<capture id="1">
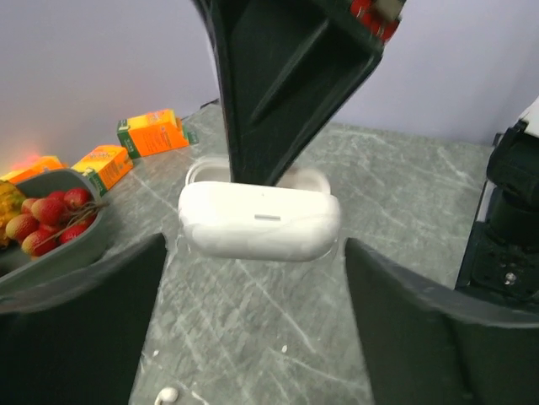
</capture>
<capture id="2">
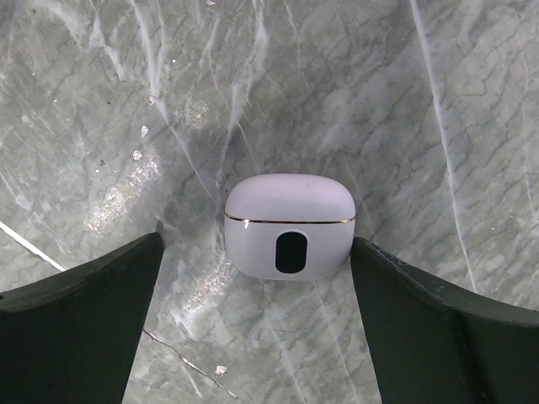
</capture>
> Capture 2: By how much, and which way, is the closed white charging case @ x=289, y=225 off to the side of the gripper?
Right: 14 mm.
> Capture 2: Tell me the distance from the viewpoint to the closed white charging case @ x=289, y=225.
126 mm.
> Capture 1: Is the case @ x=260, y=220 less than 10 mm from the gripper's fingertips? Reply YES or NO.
NO.
